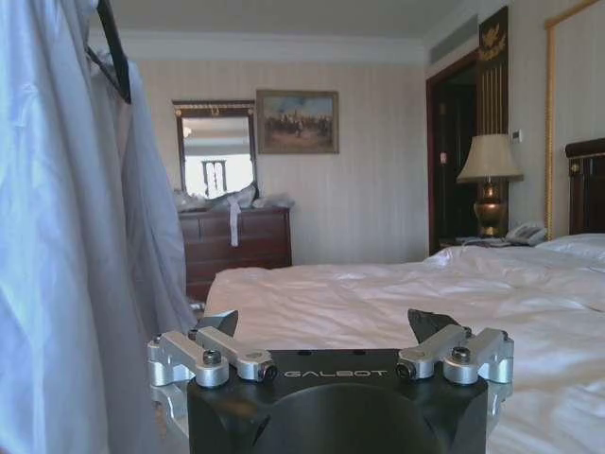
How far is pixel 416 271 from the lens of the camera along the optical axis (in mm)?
1691

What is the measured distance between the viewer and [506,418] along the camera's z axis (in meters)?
0.556

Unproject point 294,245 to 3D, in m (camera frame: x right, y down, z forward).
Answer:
(-0.101, 0.140, 3.822)

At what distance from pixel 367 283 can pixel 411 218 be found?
2804 millimetres

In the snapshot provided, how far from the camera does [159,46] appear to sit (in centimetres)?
342.7

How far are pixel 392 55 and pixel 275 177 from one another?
1.773 metres

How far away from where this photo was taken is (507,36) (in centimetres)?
273.3

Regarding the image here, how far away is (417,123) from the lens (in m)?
3.960

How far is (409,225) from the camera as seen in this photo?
404.5 centimetres

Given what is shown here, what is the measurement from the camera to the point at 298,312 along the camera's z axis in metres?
1.112

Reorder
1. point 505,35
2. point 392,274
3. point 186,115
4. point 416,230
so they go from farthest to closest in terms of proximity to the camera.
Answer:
point 416,230, point 186,115, point 505,35, point 392,274

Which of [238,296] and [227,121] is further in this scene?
[227,121]

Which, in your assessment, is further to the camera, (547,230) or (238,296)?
(547,230)

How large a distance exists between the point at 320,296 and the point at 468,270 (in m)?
0.774

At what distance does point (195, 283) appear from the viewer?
3.176m

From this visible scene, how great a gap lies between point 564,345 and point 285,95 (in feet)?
11.097

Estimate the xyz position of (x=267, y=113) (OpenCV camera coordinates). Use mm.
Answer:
(-366, -1165, 3651)

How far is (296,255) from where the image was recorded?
3834 mm

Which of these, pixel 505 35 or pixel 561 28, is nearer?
pixel 561 28

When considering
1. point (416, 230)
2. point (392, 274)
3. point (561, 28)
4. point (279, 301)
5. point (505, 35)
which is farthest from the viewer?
point (416, 230)

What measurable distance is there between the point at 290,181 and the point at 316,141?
1.570 ft

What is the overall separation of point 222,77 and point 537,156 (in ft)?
9.076

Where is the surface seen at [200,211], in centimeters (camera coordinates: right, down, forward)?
(-88.0, -17.3, 316.7)
